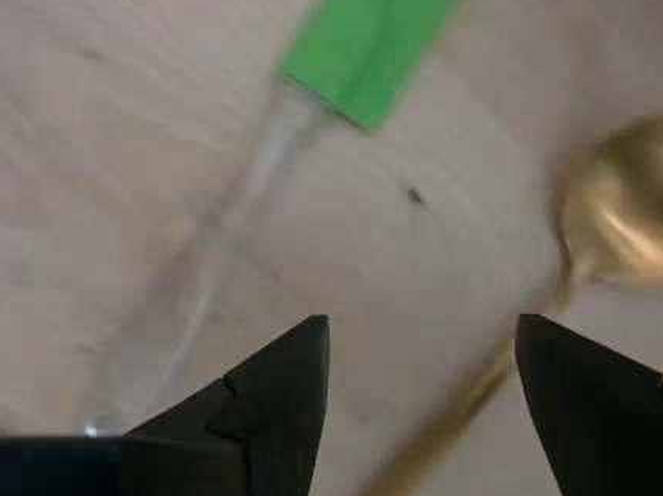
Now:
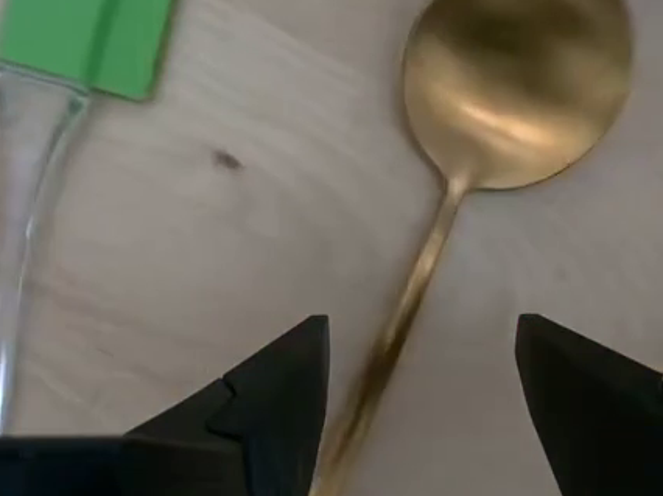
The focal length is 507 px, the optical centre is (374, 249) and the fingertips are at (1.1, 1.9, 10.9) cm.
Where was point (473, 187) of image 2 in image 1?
[592, 275]
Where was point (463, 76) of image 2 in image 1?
[619, 194]
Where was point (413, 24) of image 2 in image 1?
[591, 143]
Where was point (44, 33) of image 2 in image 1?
[320, 60]
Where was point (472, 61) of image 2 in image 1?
[631, 186]
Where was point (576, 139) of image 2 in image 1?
out of view
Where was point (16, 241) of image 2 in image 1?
[244, 212]
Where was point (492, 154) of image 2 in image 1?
[617, 256]
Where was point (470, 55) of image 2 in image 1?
[627, 178]
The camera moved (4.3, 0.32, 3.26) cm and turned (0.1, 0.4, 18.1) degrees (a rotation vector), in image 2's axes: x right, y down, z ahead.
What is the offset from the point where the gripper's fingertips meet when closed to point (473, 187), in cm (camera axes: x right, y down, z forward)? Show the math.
Match in image 1: (592, 275)
Lens distortion: small
With the camera's turn undone = (592, 275) rotated by (-0.1, -0.4, -18.1) degrees = (585, 208)
Disparity in x = 585 − 473 = 112 px
Pixels from centre = 585 − 374 = 211 px
Depth = (focal length × move right − pixels from centre × move ahead) / disparity = (507 × 4.3 − 211 × 3.26) / 112 = (2180.1 − 687.86) / 112 = 1492.24 / 112 = 13.3 cm
Right of the camera = (x − centre x) × depth / focal length = (473 − 374) × 13.3 / 507 = 2.6 cm
Down from the camera = (y − centre y) × depth / focal length = (187 − 249) × 13.3 / 507 = -1.6 cm
From the fingertips = (right, down, depth) − fingertips = (2.6, -1.6, 13.3) − (1.1, 1.9, 10.9) = (1.5, -3.5, 2.4) cm
Between the fingers? no
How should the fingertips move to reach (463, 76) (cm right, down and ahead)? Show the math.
Match in image 1: (619, 194)
Lens distortion: small
With the camera's turn undone = (619, 194) rotated by (-0.1, -0.4, -18.1) degrees = (586, 122)
Disparity in x = 586 − 463 = 123 px
Pixels from centre = 586 − 374 = 212 px
Depth = (focal length × move right − pixels from centre × move ahead) / disparity = (507 × 4.3 − 212 × 3.26) / 123 = (2180.1 − 691.12) / 123 = 1488.98 / 123 = 12.1 cm
Right of the camera = (x − centre x) × depth / focal length = (463 − 374) × 12.1 / 507 = 2.1 cm
Down from the camera = (y − centre y) × depth / focal length = (76 − 249) × 12.1 / 507 = -4.1 cm
From the fingertips = (right, down, depth) − fingertips = (2.1, -4.1, 12.1) − (1.1, 1.9, 10.9) = (1.0, -6.0, 1.2) cm
Between the fingers? no
